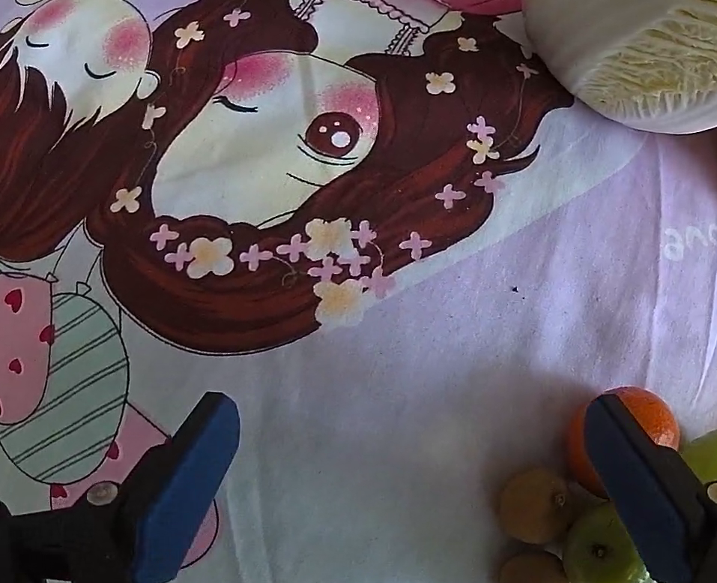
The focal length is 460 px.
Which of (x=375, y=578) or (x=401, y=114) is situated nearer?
(x=375, y=578)

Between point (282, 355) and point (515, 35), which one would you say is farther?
point (515, 35)

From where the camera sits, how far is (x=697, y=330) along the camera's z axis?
0.504ft

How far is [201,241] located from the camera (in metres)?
0.154

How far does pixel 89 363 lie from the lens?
0.141m

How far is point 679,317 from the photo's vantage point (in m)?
0.154

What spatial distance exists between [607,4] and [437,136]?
81 millimetres

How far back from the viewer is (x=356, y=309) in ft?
0.496

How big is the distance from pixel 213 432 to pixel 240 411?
0.044 m

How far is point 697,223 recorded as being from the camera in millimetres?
163

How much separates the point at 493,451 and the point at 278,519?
7.5 cm

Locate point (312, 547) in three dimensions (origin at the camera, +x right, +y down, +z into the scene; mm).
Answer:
(-17, 83, 133)

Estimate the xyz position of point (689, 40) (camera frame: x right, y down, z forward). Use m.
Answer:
(0.102, -0.079, 0.100)

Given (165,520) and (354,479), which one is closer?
(165,520)

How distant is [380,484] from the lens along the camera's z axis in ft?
0.457

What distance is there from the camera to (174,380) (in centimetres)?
14.3

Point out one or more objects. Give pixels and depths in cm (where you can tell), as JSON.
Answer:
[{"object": "tangerine", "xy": [653, 420]}, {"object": "green apple", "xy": [601, 552], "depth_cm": 10.4}]

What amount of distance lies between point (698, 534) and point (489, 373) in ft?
0.318
